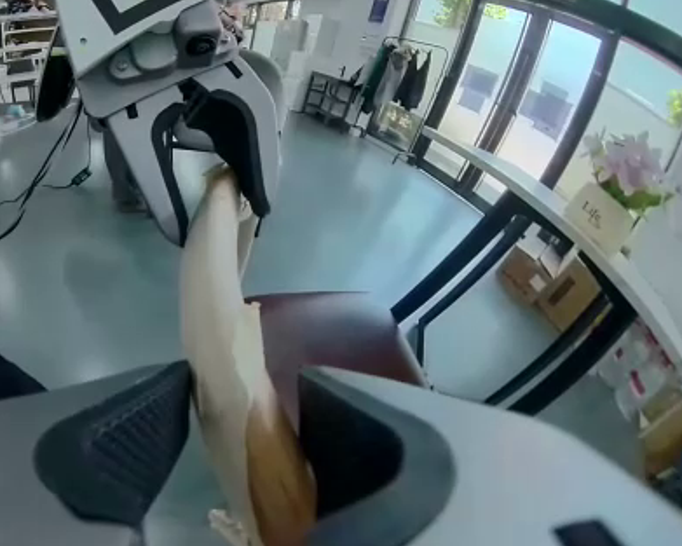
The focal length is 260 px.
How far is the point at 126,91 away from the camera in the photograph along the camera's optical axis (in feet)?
0.29

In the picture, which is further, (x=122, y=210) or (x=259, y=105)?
(x=122, y=210)

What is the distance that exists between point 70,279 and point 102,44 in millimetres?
1051

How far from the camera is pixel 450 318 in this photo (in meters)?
1.49

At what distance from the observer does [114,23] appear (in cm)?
5.5

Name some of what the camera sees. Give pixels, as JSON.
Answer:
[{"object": "banana", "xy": [227, 335]}]

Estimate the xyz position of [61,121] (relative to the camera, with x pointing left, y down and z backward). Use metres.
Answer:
(2.457, -1.395, -1.226)

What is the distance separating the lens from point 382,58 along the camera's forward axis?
296.0 cm

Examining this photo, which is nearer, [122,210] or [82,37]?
[82,37]

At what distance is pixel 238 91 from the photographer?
0.14 m

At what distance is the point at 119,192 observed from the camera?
2.853 feet

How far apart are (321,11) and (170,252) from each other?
491.9 centimetres

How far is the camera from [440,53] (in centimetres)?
278.0

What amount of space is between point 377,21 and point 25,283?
4676 millimetres

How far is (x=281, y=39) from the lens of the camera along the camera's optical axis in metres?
3.50

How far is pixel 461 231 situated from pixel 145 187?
276.3 cm

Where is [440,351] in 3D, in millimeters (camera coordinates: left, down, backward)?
(-477, 368, -1275)

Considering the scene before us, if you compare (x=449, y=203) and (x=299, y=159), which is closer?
(x=299, y=159)
